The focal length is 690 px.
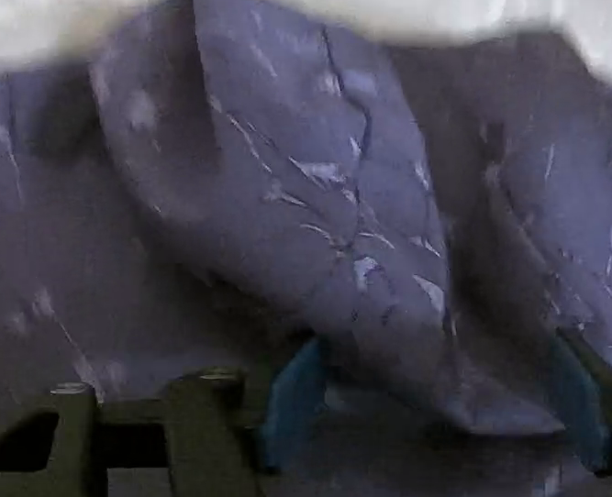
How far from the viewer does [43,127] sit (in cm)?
23.2

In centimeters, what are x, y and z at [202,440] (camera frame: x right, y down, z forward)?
(-1.4, 2.5, 8.7)

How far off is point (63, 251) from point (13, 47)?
138 mm

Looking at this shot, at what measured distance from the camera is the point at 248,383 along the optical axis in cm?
11.0

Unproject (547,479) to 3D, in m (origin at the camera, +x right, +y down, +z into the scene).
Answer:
(0.061, 0.062, 0.166)

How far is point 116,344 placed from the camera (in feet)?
0.564

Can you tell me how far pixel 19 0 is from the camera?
0.308m

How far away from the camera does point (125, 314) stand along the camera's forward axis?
0.180 metres

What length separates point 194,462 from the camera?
8.1 centimetres

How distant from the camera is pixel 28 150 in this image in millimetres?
221

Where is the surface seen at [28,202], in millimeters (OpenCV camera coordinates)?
(-87, -13, 202)

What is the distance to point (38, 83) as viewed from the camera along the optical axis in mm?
251

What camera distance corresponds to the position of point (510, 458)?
169 mm
